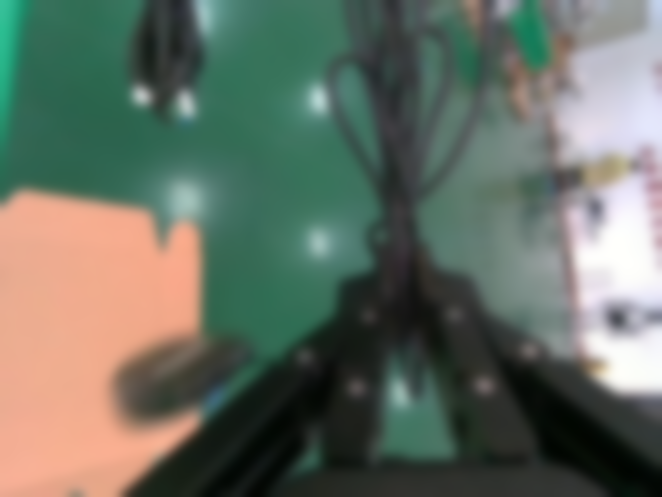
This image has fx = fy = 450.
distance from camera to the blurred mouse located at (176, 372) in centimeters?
55.7 centimeters

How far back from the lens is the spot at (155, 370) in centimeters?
53.7 centimeters

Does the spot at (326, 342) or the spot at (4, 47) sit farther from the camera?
the spot at (4, 47)

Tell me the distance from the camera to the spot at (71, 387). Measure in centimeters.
46.7 centimeters

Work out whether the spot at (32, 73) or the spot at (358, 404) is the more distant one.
the spot at (32, 73)

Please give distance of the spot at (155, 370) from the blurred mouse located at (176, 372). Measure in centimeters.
2.8 centimeters

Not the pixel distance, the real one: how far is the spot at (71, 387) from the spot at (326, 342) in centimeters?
45.4 centimeters

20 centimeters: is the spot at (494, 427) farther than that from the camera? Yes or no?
no

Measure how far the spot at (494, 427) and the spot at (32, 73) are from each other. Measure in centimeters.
64.0 centimeters

